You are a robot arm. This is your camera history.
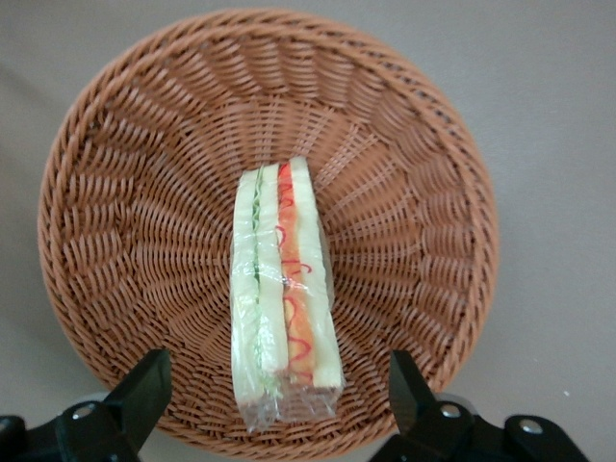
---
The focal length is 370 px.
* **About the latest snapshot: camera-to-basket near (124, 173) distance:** 27cm
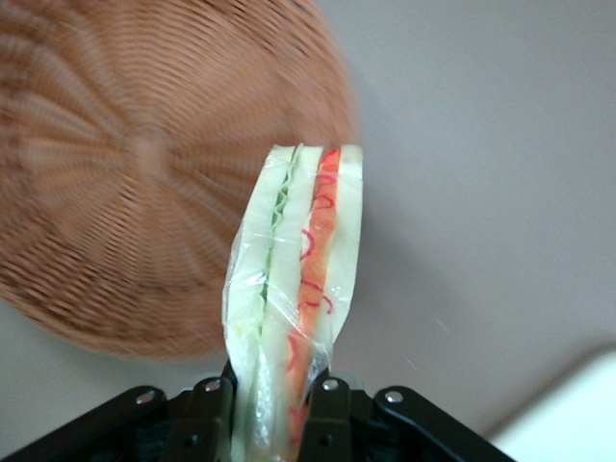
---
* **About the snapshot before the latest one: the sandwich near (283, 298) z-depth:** 19cm
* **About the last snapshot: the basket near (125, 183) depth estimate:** 29cm
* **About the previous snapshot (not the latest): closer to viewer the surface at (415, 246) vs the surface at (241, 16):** The surface at (241, 16)
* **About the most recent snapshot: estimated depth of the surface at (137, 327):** 28cm
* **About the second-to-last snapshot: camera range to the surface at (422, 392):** 12cm
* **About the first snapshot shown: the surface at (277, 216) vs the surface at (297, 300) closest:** The surface at (297, 300)
